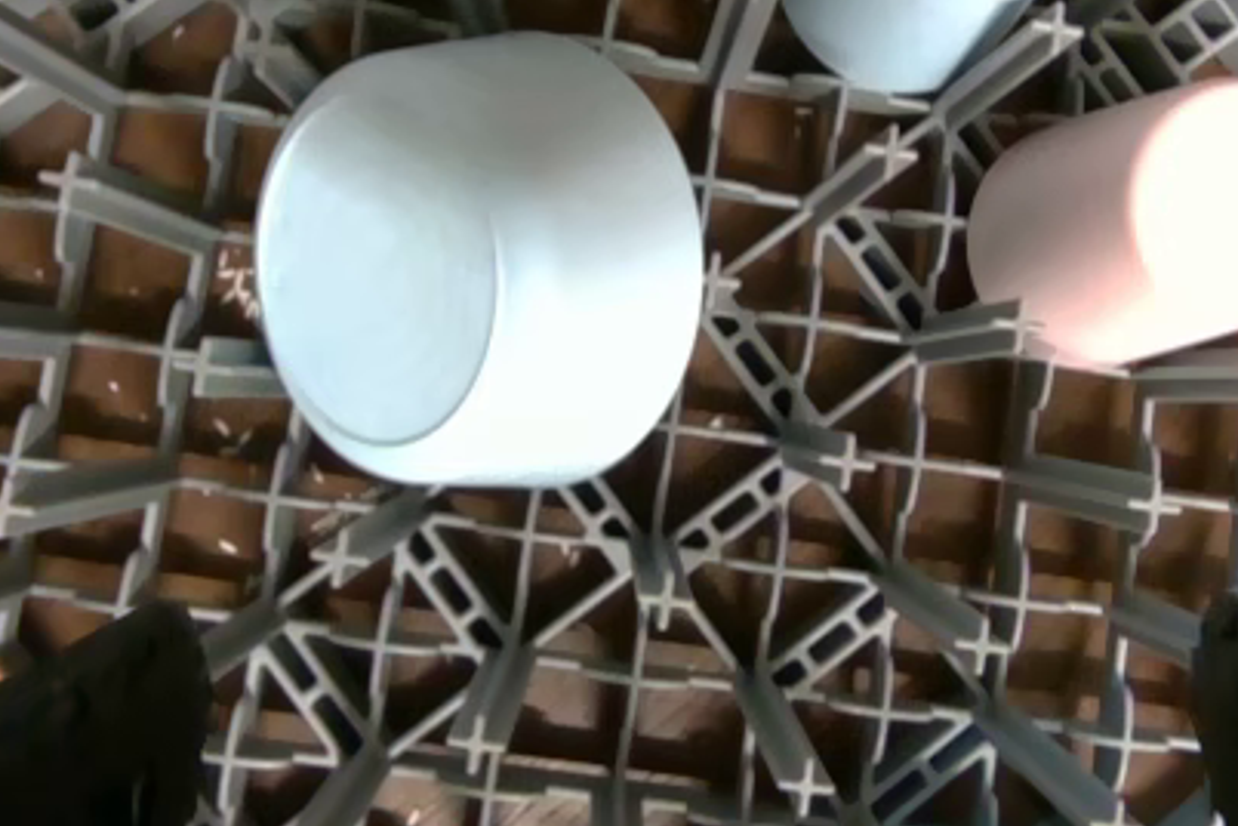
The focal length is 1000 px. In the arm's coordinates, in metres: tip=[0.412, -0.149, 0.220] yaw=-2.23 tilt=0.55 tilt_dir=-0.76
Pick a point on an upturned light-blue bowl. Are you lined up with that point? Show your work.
Upturned light-blue bowl: at (488, 245)
Going straight down, the gripper lands at: (636, 513)
Gap right in the image ≈ -0.032 m
Gap up in the image ≈ 0.063 m
Image right, in the arm's axes = (cos(yaw), sin(yaw)) = (cos(-2.23), sin(-2.23)) = (-0.612, -0.790)
Image up, in the arm's axes = (-sin(yaw), cos(yaw)) = (0.790, -0.612)
Move = gap right · image right + gap up · image up = -0.032 · (-0.612, -0.790) + 0.063 · (0.790, -0.612) = (0.069, -0.013) m
Goal = tip + move = (0.412, -0.149) + (0.069, -0.013) = (0.481, -0.162) m
Length of the move = √(0.069² + (-0.013)²) = 0.070 m
Lined up (within 0.02 m)? 0.070 ≥ 0.02, so no
